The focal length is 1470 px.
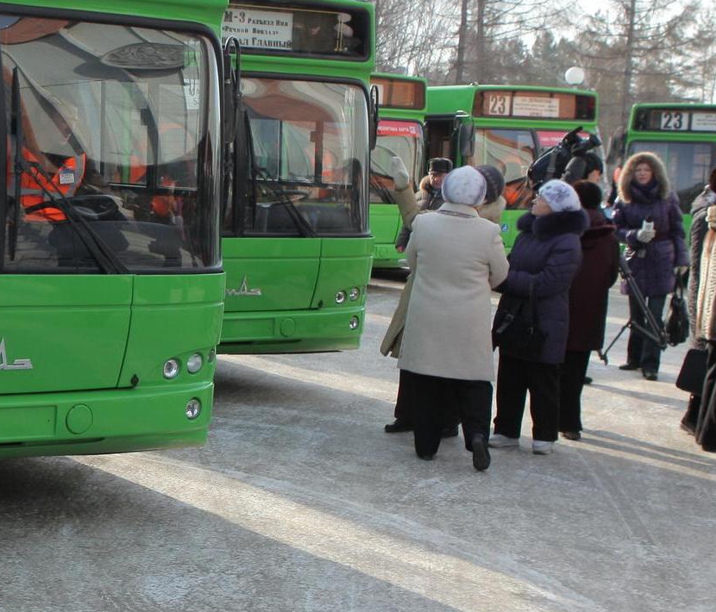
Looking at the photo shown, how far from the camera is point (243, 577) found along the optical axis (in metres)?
6.20

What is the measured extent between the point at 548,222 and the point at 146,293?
3.13m

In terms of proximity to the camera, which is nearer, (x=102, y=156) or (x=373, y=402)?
(x=102, y=156)

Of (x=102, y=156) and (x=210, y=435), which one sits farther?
(x=210, y=435)

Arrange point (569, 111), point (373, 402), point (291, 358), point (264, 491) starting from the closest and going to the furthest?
1. point (264, 491)
2. point (373, 402)
3. point (291, 358)
4. point (569, 111)

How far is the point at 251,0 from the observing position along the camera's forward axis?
11099 mm

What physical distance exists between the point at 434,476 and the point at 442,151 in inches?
542

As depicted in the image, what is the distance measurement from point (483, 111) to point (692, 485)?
45.2ft

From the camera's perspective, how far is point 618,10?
57838 millimetres

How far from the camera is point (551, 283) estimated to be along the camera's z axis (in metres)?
9.04

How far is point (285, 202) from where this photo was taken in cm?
1096

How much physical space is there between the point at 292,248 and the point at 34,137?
433 centimetres

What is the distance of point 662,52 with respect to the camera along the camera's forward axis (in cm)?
5777

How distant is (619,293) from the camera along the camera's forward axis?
22704mm

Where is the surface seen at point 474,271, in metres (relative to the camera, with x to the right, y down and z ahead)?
(0.70, -0.21, 8.81)

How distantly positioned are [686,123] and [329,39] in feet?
30.6

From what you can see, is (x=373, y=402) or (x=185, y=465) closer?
(x=185, y=465)

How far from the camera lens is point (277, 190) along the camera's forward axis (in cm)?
1097

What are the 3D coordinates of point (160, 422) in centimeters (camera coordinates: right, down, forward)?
(-95, 56, 702)

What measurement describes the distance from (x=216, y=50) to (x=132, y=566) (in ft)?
8.44

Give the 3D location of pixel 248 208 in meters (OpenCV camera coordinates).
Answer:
(-0.80, -0.72, 10.79)

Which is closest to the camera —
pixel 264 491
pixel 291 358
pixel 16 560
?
pixel 16 560

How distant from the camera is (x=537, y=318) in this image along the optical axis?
907cm
